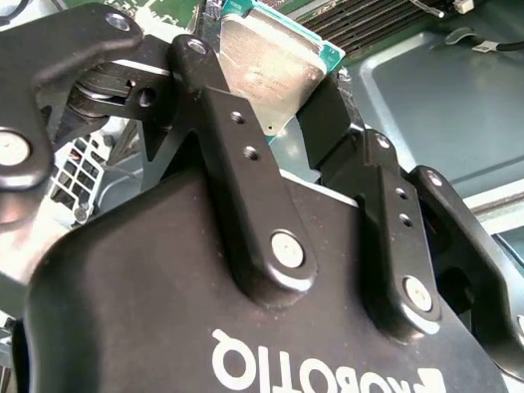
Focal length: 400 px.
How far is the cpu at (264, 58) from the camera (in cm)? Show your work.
Actual span ≈ 3.6 cm
Opposite edges: (221, 20), (308, 96)
Apparent span = sqrt((308 - 221)^2 + (96 - 20)^2) = 116 px
Distance = focal length * actual span / apparent span = 400 * 3.6 / 116 = 12.4 cm
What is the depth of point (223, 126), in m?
0.074
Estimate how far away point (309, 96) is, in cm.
12.7
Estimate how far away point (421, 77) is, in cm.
25.5
